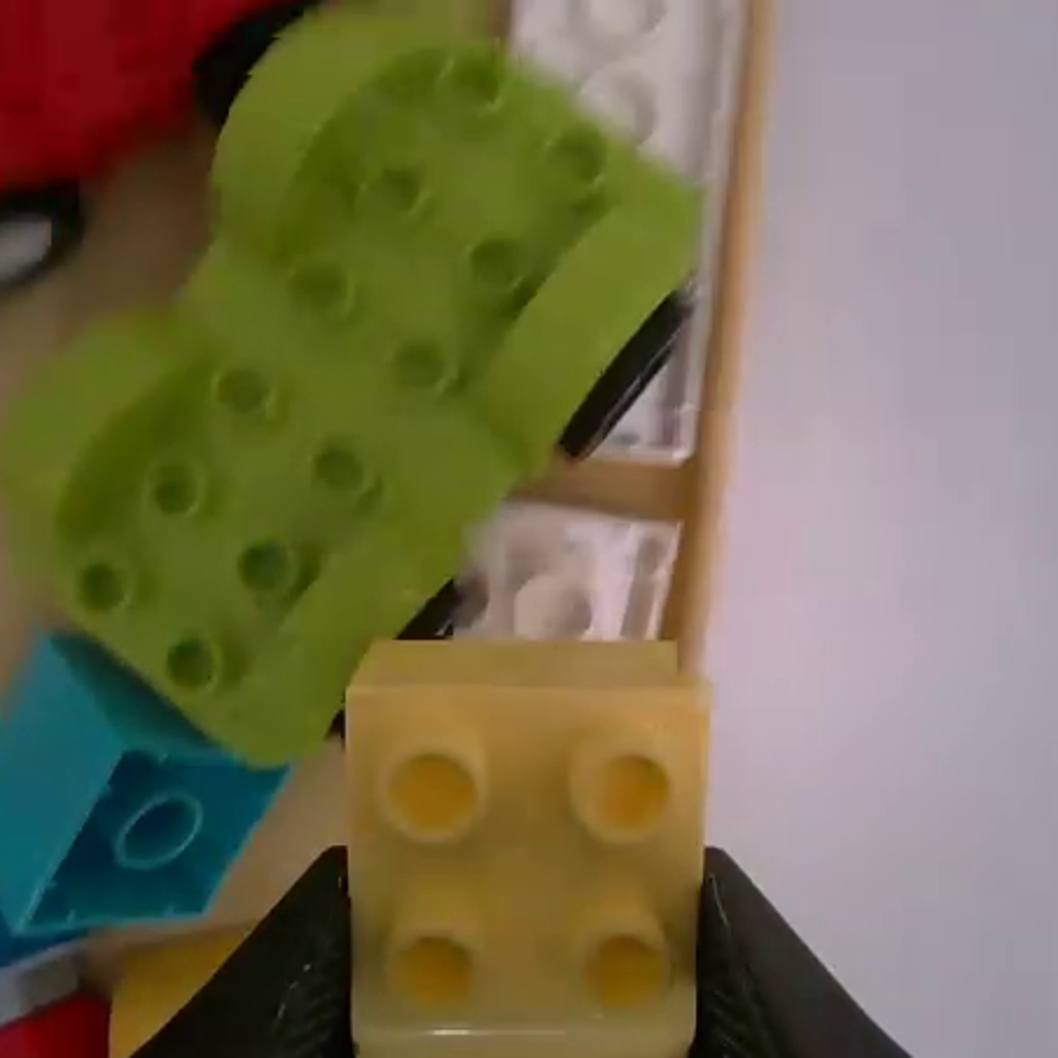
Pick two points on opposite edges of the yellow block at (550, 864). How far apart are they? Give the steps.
Real span ≈ 3.3 cm
Edges: (349, 864), (701, 864)
Apparent span = 701 - 349 = 352 px
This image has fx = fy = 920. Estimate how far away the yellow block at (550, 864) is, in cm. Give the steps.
Depth = focal length × real span / apparent span = 920 × 3.3 / 352 = 8.6 cm
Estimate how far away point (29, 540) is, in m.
0.122
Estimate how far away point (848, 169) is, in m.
0.146
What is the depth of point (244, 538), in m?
0.118
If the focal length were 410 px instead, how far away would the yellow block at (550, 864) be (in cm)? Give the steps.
Depth = focal length × real span / apparent span = 410 × 3.3 / 352 = 3.8 cm
